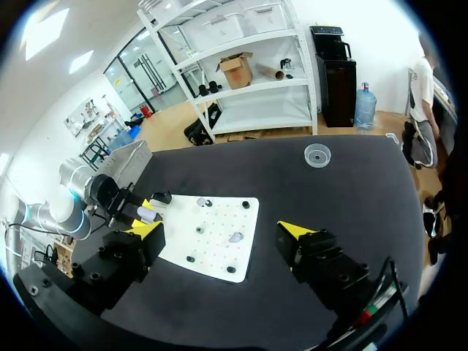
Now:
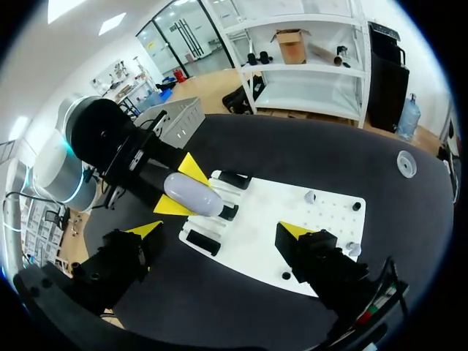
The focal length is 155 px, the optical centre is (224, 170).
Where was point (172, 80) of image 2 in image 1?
[140, 116]
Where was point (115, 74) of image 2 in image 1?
[86, 114]
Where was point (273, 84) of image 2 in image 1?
[228, 109]
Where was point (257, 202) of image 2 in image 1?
[175, 212]
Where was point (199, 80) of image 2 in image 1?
[164, 113]
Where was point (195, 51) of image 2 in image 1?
[158, 85]
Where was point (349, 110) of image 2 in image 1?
[302, 118]
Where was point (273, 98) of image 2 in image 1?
[229, 123]
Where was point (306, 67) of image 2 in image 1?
[252, 88]
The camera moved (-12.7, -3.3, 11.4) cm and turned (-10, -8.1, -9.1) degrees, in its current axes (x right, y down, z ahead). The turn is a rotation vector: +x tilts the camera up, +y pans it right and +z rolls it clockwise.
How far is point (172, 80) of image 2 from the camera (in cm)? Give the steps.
In image 1: (140, 116)
Lens distortion: too large to triangulate
Depth by eye ~ 368.7 cm
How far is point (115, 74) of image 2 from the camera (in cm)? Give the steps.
In image 1: (86, 114)
Lens distortion: too large to triangulate
Depth by eye ~ 258.5 cm
